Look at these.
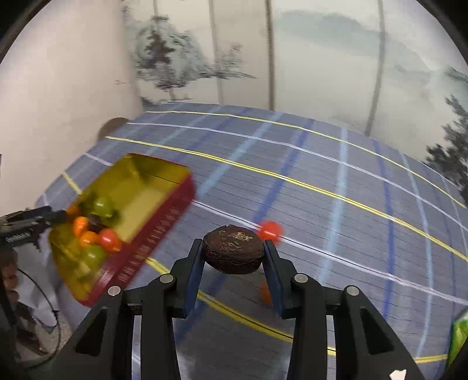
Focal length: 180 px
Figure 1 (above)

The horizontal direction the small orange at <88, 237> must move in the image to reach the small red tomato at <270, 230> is right.
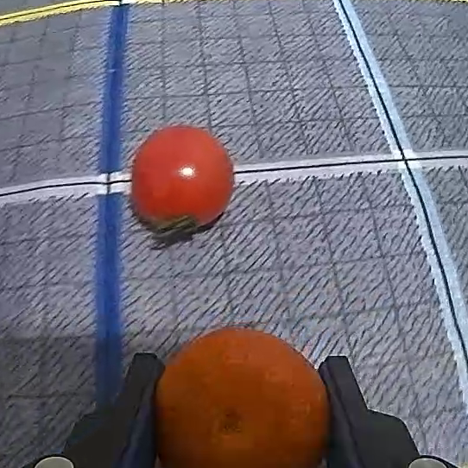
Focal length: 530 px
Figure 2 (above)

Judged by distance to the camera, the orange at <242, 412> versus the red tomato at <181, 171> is closer.
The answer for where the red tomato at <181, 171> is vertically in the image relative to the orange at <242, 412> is up.
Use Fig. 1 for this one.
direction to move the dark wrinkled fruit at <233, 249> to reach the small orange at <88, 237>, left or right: left
